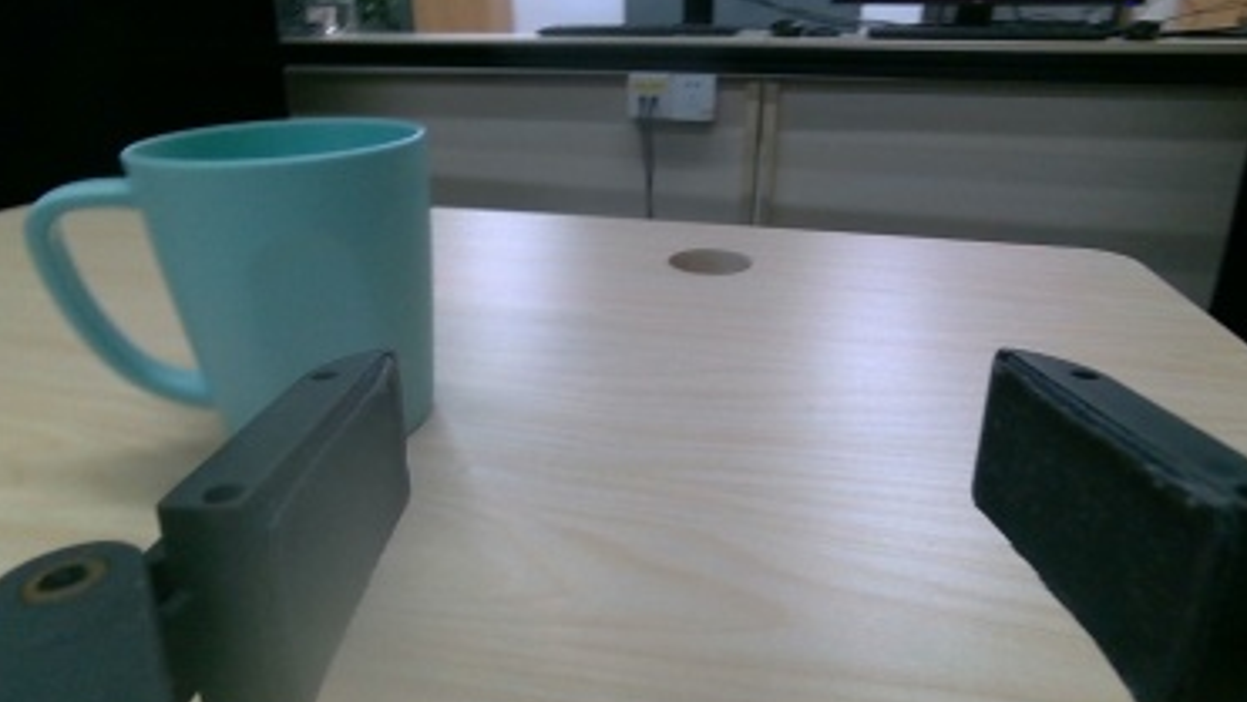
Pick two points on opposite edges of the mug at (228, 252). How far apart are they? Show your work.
Physical size: about 10.4 cm
Opposite edges: (228, 125), (228, 424)
Size in pixels = 424 - 125 = 299 px
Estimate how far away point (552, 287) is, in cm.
39.6
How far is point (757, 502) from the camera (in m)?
0.221
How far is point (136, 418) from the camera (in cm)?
26.9
